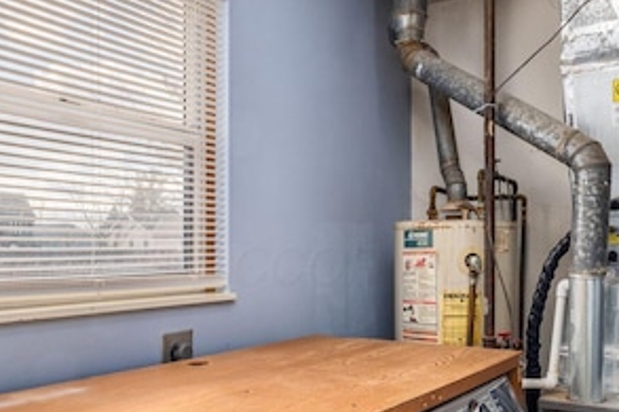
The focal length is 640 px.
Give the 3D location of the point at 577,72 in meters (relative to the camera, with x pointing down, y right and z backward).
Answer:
(-0.46, 0.94, -2.18)

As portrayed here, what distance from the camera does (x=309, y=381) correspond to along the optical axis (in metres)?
1.44

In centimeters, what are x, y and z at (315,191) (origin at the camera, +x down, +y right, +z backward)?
(-5, 3, -244)

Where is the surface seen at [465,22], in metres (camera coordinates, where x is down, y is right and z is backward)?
(-0.88, 0.77, -3.12)

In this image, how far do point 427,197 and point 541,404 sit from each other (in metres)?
1.41

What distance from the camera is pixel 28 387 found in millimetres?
1484

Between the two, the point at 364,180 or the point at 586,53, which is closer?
the point at 586,53

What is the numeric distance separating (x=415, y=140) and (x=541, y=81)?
65 centimetres

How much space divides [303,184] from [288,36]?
0.53 metres

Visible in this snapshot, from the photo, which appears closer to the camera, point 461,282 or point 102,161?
point 102,161

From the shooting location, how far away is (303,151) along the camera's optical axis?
7.85ft

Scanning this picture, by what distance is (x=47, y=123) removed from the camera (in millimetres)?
1601

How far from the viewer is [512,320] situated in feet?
8.76

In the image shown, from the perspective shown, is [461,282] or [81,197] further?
[461,282]

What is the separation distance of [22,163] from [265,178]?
831 mm

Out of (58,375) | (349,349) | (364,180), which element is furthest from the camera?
(364,180)

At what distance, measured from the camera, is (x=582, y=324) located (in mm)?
1886

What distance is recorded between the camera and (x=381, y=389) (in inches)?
51.9

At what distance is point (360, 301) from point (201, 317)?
0.88 metres

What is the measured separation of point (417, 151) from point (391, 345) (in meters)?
1.36

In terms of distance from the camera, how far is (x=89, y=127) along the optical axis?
1696 mm

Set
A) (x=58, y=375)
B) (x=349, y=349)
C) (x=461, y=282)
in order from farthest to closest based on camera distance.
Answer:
1. (x=461, y=282)
2. (x=349, y=349)
3. (x=58, y=375)

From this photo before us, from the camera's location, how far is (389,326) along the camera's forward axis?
282cm
